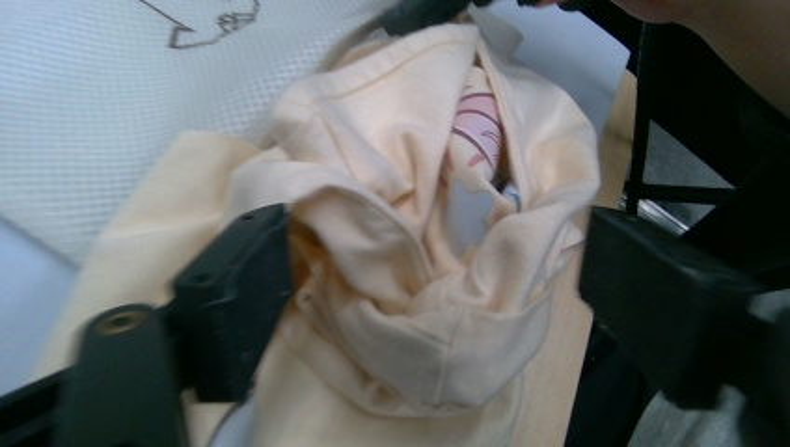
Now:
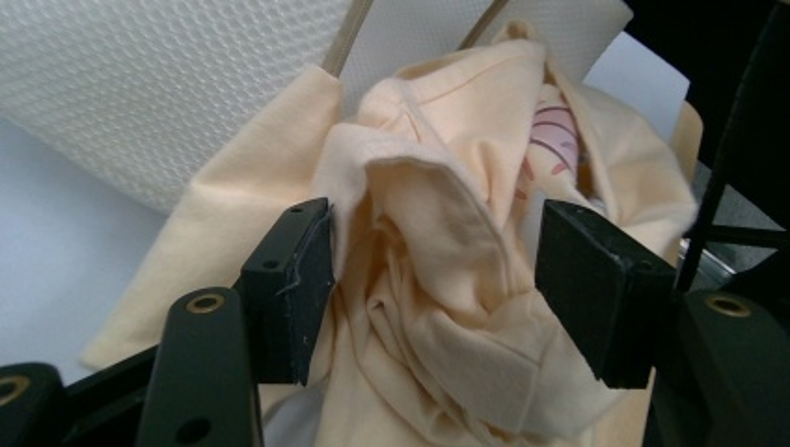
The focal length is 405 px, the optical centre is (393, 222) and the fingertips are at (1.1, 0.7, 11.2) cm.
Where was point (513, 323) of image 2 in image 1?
[427, 308]
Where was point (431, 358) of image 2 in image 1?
[358, 342]
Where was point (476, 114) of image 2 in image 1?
[401, 103]
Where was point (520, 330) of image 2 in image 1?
[433, 315]
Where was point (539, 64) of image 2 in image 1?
[466, 47]
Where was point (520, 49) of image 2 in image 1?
[448, 34]
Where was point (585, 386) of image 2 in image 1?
[490, 360]
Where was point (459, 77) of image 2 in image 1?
[386, 64]
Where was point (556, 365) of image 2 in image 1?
[463, 344]
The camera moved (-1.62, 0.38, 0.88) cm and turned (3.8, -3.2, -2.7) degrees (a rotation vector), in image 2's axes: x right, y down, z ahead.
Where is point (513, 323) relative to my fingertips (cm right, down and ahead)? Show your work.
Same point in image 1: (427, 308)
Lens distortion: small
Corrected for the turn = (427, 308) rotated by (-3.8, 3.2, 2.7) degrees = (446, 339)
Shift in x = 446 − 513 = -67 px
Pixels from centre = 446 − 393 = 53 px
Depth = (focal length × move right − pixels from centre × move ahead) / shift = (405 × (-1.62) − 53 × 0.88) / (-67) = (-656.1 − 46.64) / (-67) = -702.74 / (-67) = 10.5 cm
Right of the camera = (x − centre x) × depth / focal length = (513 − 393) × 10.5 / 405 = 3.1 cm
Down from the camera = (y − centre y) × depth / focal length = (323 − 222) × 10.5 / 405 = 2.6 cm
From the fingertips = (right, down, depth) − fingertips = (3.1, 2.6, 10.5) − (1.1, 0.7, 11.2) = (2.0, 1.9, -0.7) cm
Between the fingers? maybe
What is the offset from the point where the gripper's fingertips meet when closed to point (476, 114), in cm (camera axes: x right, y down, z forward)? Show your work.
Same point in image 1: (401, 103)
Lens distortion: small
Corrected for the turn = (401, 103) rotated by (-3.8, 3.2, 2.7) degrees = (428, 132)
Shift in x = 428 − 476 = -48 px
Pixels from centre = 428 − 393 = 35 px
Depth = (focal length × move right − pixels from centre × move ahead) / shift = (405 × (-1.62) − 35 × 0.88) / (-48) = (-656.1 − 30.8) / (-48) = -686.9 / (-48) = 14.3 cm
Right of the camera = (x − centre x) × depth / focal length = (476 − 393) × 14.3 / 405 = 2.9 cm
Down from the camera = (y − centre y) × depth / focal length = (114 − 222) × 14.3 / 405 = -3.8 cm
From the fingertips = (right, down, depth) − fingertips = (2.9, -3.8, 14.3) − (1.1, 0.7, 11.2) = (1.8, -4.5, 3.1) cm
Between the fingers? no
